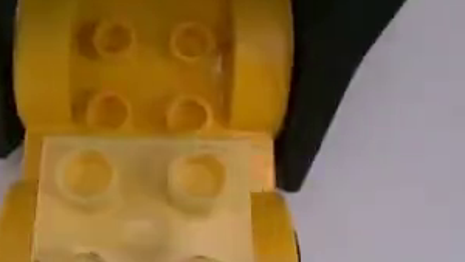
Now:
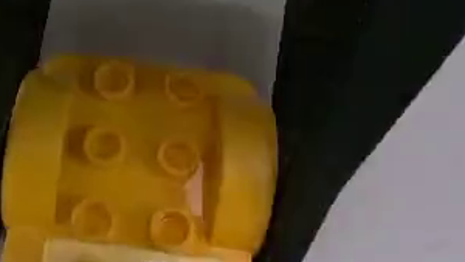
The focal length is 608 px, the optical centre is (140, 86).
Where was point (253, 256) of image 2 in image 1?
[274, 137]
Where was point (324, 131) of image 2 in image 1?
[337, 5]
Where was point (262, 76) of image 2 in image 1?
out of view
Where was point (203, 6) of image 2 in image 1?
out of view
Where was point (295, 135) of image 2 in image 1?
[309, 13]
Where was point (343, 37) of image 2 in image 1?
out of view
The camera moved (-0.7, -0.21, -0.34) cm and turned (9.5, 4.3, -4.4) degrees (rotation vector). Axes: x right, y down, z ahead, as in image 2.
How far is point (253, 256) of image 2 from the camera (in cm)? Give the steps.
Match in image 1: (274, 137)
Lens distortion: small
Without the rotation = (274, 137) rotated by (-9.5, -4.3, 4.4) degrees = (222, 248)
Disparity in x = 222 − 253 = -31 px
Pixels from centre = 222 − 140 = 82 px
Depth = (focal length × move right − pixels from centre × move ahead) / disparity = (608 × (-0.7) − 82 × (-0.34)) / (-31) = (-425.6 − (-27.88)) / (-31) = -397.72 / (-31) = 12.8 cm
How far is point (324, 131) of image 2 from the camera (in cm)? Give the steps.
Match in image 1: (337, 5)
Lens distortion: small
Without the rotation = (337, 5) rotated by (-9.5, -4.3, 4.4) degrees = (288, 120)
Disparity in x = 288 − 324 = -36 px
Pixels from centre = 288 − 140 = 148 px
Depth = (focal length × move right − pixels from centre × move ahead) / disparity = (608 × (-0.7) − 148 × (-0.34)) / (-36) = (-425.6 − (-50.32)) / (-36) = -375.28 / (-36) = 10.4 cm
